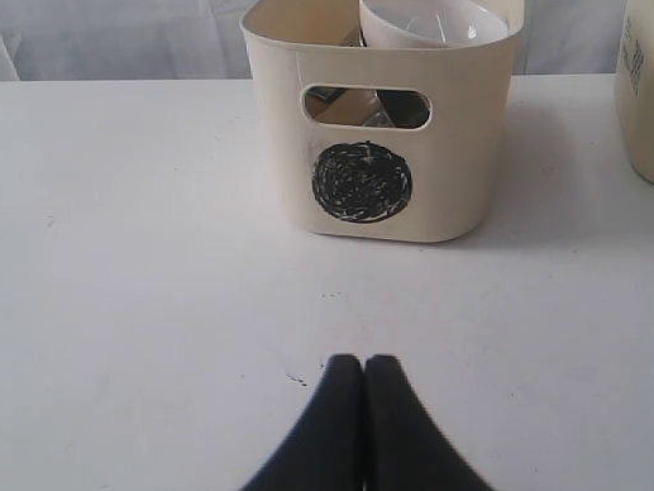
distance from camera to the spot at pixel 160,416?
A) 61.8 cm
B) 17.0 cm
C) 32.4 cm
C
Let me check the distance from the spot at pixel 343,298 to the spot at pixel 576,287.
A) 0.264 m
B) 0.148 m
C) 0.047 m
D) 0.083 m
B
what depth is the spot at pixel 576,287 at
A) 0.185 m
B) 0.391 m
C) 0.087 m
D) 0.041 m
B
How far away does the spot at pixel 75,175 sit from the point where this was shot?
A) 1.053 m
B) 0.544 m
B
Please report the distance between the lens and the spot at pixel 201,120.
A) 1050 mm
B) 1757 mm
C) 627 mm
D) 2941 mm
C
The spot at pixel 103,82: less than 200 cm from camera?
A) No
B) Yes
B
